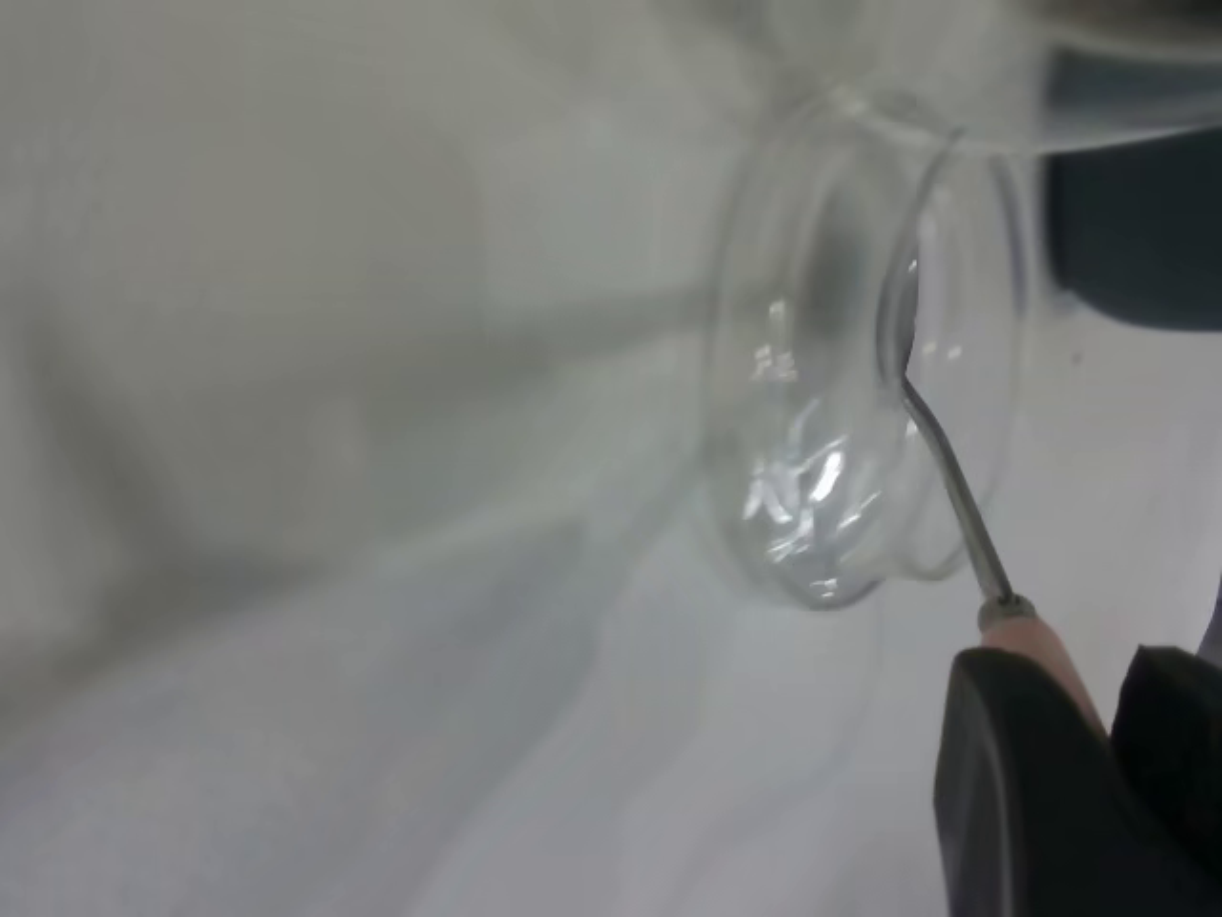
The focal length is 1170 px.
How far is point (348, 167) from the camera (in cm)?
11.7
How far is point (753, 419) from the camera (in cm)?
19.2
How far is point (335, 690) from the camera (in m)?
0.125
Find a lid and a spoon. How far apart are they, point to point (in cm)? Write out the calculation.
Lid: pixel (841, 362), depth ≈ 21.8 cm
Spoon: pixel (946, 469), depth ≈ 27.8 cm
Offset across the image ≈ 4.1 cm
Depth offset = 27.8 - 21.8 = 6.0 cm
Distance = √(offset across the image² + depth offset²) = √(4.1² + 6.0²) = 7.3 cm
